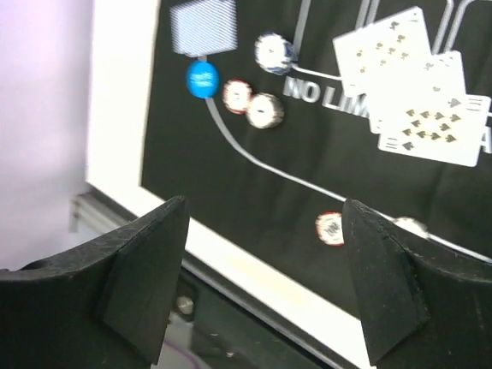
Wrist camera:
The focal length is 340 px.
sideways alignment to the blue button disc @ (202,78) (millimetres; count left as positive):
94
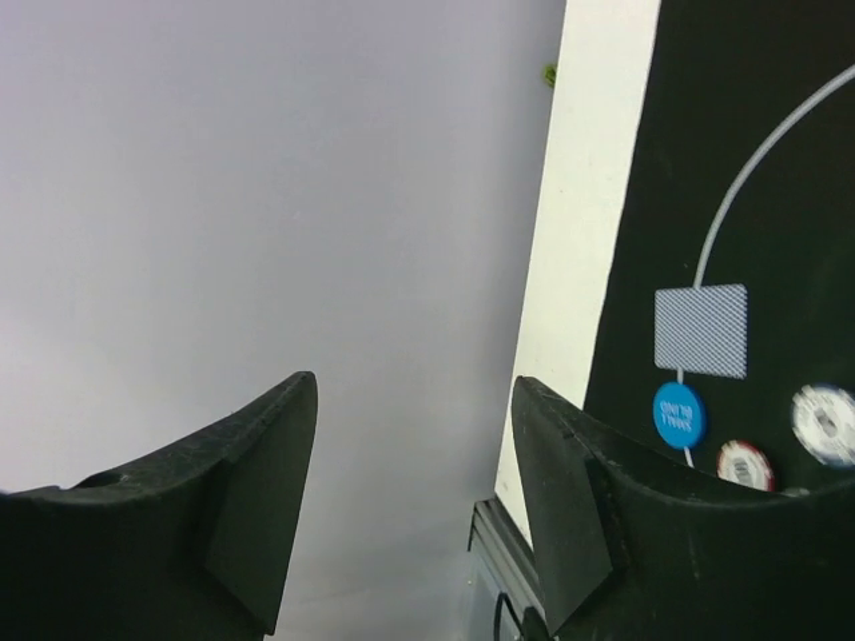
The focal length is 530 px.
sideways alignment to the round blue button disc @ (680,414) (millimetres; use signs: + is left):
-200
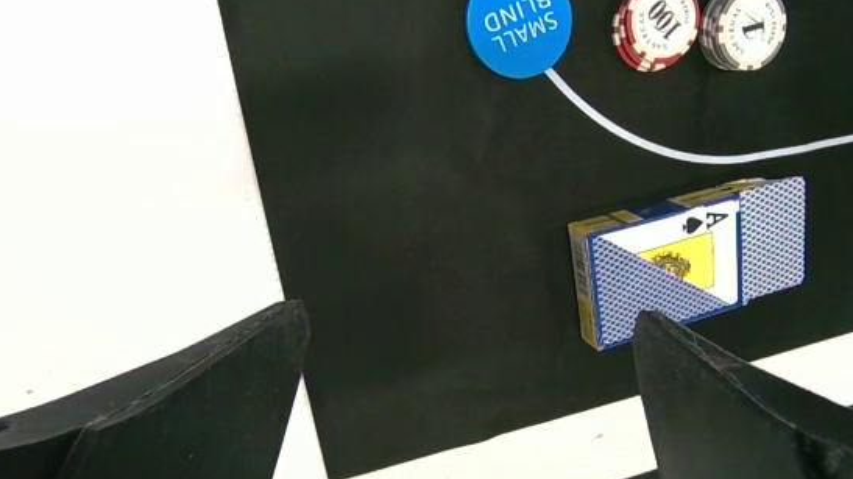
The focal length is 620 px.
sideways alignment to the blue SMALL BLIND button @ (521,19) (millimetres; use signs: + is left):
-17
